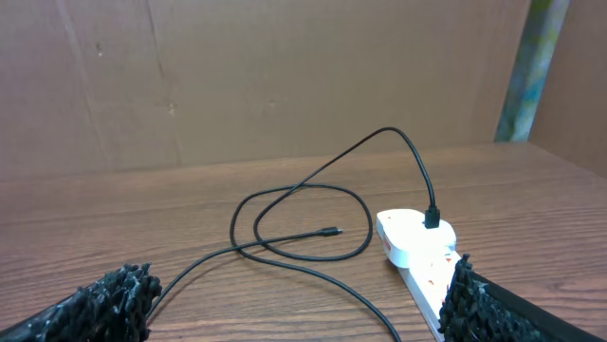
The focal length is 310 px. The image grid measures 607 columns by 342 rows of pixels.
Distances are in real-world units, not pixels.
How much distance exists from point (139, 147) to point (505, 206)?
0.639 m

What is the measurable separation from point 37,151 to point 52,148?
3.0 centimetres

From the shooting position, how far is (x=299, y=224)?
0.424 metres

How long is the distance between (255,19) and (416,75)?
315 millimetres

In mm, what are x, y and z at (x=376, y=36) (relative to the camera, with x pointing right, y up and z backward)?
(135, 239, -552)

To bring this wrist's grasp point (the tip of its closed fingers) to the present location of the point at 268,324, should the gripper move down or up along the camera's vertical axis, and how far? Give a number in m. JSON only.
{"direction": "down", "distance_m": 0.110}

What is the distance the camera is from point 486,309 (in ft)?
0.248

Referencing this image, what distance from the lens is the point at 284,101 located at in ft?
1.926

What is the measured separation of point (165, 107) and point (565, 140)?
752mm

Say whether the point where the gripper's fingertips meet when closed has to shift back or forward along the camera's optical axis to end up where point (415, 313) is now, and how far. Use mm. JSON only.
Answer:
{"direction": "forward", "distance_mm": 194}

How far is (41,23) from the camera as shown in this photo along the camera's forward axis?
1.648 ft

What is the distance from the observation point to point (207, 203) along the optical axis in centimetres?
48.5

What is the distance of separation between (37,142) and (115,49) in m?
0.243

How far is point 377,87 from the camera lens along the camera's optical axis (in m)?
0.590

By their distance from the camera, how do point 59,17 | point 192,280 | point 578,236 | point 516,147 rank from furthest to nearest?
point 516,147
point 59,17
point 578,236
point 192,280

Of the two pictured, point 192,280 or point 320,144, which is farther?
point 320,144

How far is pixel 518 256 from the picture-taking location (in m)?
0.347

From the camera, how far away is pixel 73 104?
1.827 ft

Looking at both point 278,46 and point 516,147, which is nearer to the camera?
point 278,46

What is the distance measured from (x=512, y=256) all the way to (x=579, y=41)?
446 millimetres

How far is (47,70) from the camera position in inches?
20.93

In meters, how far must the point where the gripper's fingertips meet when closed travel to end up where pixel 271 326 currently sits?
0.222

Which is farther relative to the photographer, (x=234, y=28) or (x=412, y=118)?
(x=412, y=118)

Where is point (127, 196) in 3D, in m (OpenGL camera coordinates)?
(-0.293, -0.045, -0.518)

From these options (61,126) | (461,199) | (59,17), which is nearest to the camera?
(461,199)

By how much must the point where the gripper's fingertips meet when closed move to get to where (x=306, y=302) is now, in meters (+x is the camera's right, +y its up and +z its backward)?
(0.006, -0.098, -0.213)

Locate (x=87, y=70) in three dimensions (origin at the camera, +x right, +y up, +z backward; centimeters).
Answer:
(-37.5, 17.4, -53.7)
